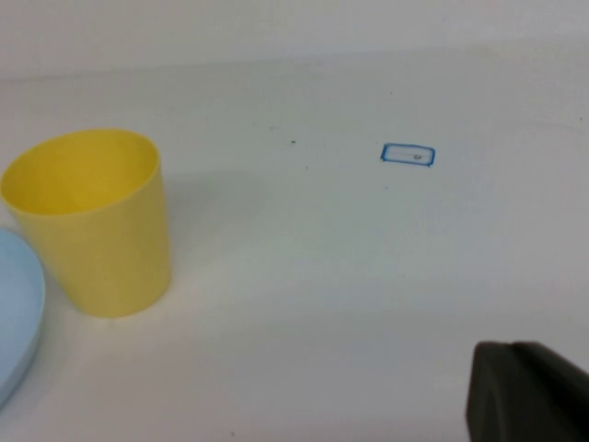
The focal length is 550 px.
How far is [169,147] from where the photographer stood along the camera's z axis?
0.453 metres

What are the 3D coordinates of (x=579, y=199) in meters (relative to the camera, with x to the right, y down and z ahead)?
(0.198, -0.019, 0.381)

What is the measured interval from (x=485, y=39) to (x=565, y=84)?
105 millimetres

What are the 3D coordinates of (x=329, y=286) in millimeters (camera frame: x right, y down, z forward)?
(25, 36, 334)

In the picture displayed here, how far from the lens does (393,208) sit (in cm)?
38.3

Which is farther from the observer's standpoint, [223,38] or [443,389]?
[223,38]

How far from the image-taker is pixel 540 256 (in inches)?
13.49

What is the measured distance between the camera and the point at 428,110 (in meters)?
0.474

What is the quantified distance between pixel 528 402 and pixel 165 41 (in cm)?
52.8

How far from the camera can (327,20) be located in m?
0.544

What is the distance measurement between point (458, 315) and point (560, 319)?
0.178 feet

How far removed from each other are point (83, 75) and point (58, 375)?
1.151 ft

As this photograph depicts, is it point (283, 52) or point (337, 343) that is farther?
point (283, 52)

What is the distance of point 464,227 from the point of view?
0.365 m

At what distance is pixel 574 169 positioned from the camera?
1.327ft

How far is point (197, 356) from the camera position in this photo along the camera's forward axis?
30.3 centimetres

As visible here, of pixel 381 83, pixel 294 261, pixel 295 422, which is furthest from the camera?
pixel 381 83
